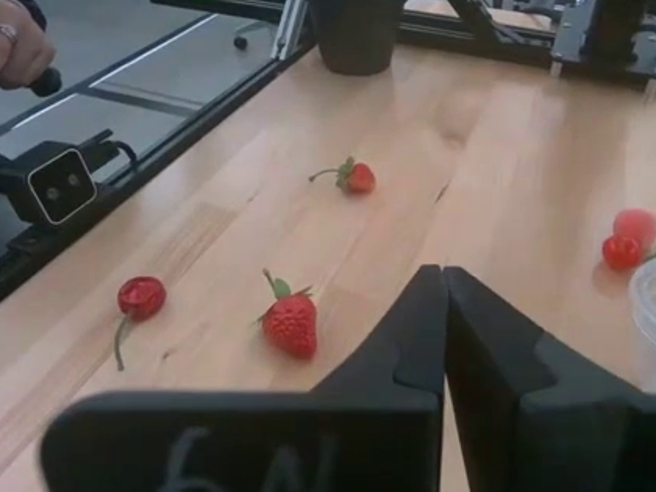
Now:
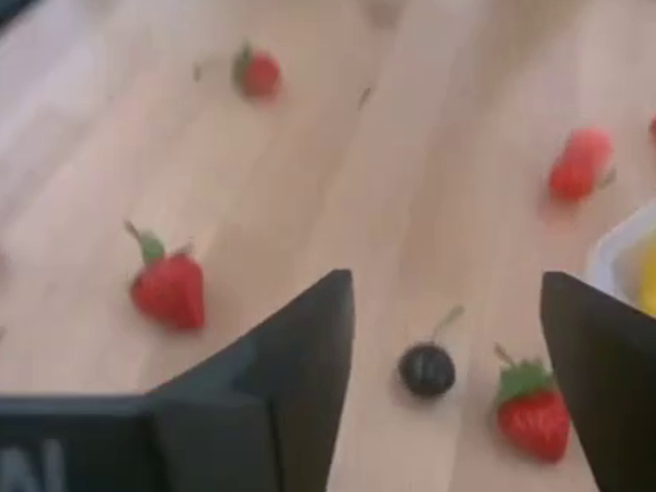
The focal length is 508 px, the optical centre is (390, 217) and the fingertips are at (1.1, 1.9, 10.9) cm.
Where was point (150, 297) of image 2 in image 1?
[279, 326]
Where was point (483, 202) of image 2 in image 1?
[544, 268]
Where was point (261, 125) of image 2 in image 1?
[360, 215]
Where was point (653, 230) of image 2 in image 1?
out of view
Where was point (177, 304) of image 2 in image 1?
[298, 332]
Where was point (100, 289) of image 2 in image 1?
[237, 327]
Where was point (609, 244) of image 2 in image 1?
[643, 279]
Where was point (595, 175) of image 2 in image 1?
[644, 245]
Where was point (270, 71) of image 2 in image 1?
[369, 176]
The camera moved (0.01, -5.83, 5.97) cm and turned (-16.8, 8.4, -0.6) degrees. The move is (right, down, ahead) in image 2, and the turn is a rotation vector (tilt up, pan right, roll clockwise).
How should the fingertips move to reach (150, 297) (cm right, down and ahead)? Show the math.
Match in image 1: (279, 326)
Lens distortion: small
With the camera's turn undone = (279, 326) rotated by (16.8, -8.4, 0.6) degrees = (200, 175)
Shift in y = 175 − 297 = -122 px
Pixels from centre = 175 − 217 = -42 px
Depth = (focal length × move down − pixels from centre × move ahead) ÷ shift = (508 × (-5.83) − (-42) × 5.97) ÷ (-122) = (-2961.64 − (-250.74)) ÷ (-122) = -2710.9 ÷ (-122) = 22.2 cm
Right of the camera = (x − centre x) × depth ÷ focal length = (150 − 390) × 22.2 ÷ 508 = -10.5 cm
Down from the camera = (y − centre y) × depth ÷ focal length = (297 − 217) × 22.2 ÷ 508 = 3.5 cm
Offset = (right, down, depth) − fingertips = (-10.5, 3.5, 22.2) − (1.1, 1.9, 10.9) = (-11.6, 1.6, 11.3) cm
If I closed now, would that point be between the fingertips? no
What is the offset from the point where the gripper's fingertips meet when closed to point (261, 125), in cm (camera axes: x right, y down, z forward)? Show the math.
Match in image 1: (360, 215)
Lens distortion: small
With the camera's turn undone = (360, 215) rotated by (16.8, -8.4, 0.6) degrees = (281, 59)
Shift in y = 59 − 125 = -66 px
Pixels from centre = 59 − 217 = -158 px
Depth = (focal length × move down − pixels from centre × move ahead) ÷ shift = (508 × (-5.83) − (-158) × 5.97) ÷ (-66) = (-2961.64 − (-943.26)) ÷ (-66) = -2018.38 ÷ (-66) = 30.6 cm
Right of the camera = (x − centre x) × depth ÷ focal length = (261 − 390) × 30.6 ÷ 508 = -7.8 cm
Down from the camera = (y − centre y) × depth ÷ focal length = (125 − 217) × 30.6 ÷ 508 = -5.5 cm
Offset = (right, down, depth) − fingertips = (-7.8, -5.5, 30.6) − (1.1, 1.9, 10.9) = (-8.9, -7.4, 19.7) cm
If I closed now, would that point be between the fingertips? no
